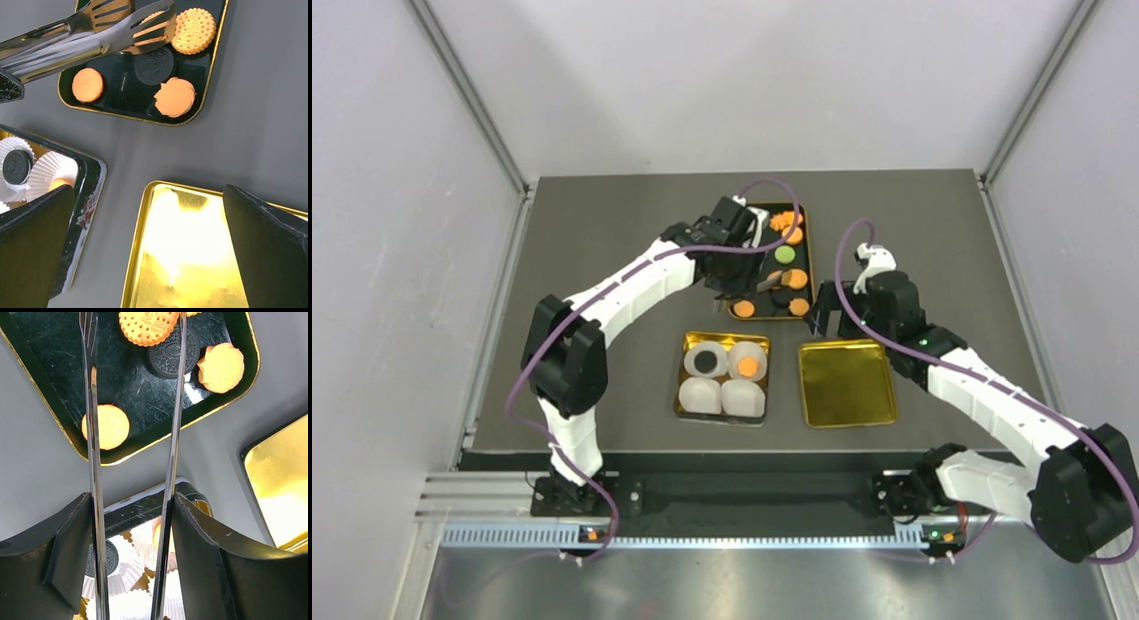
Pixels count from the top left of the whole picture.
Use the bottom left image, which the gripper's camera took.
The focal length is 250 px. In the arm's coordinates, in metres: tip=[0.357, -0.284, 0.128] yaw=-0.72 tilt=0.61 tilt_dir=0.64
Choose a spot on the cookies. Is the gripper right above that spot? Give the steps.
Cookies: at (148, 325)
Spot straight below the gripper: (119, 461)
Error right in the image ≈ 0.026 m
Error up in the image ≈ 0.112 m
Image right, in the arm's axes = (cos(yaw), sin(yaw)) = (cos(-0.72), sin(-0.72)) = (0.752, -0.659)
Image up, in the arm's axes = (-sin(yaw), cos(yaw)) = (0.659, 0.752)
Move = error right × image right + error up × image up = 0.026 × (0.752, -0.659) + 0.112 × (0.659, 0.752) = (0.093, 0.067) m
Goal = tip + move = (0.357, -0.284) + (0.093, 0.067) = (0.450, -0.217) m
Length of the move = √(0.093² + 0.067²) = 0.115 m
Lined up (within 0.02 m)? 0.115 ≥ 0.02, so no
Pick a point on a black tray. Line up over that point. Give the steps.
Black tray: at (49, 382)
Spot straight below the gripper: (119, 461)
Error right in the image ≈ -0.058 m
Error up in the image ≈ 0.070 m
Image right, in the arm's axes = (cos(yaw), sin(yaw)) = (cos(-0.72), sin(-0.72)) = (0.752, -0.659)
Image up, in the arm's axes = (-sin(yaw), cos(yaw)) = (0.659, 0.752)
Move = error right × image right + error up × image up = -0.058 × (0.752, -0.659) + 0.070 × (0.659, 0.752) = (0.003, 0.091) m
Goal = tip + move = (0.357, -0.284) + (0.003, 0.091) = (0.360, -0.193) m
Length of the move = √(0.003² + 0.091²) = 0.091 m
Lined up to begin with (within 0.02 m)? 0.091 ≥ 0.02, so no
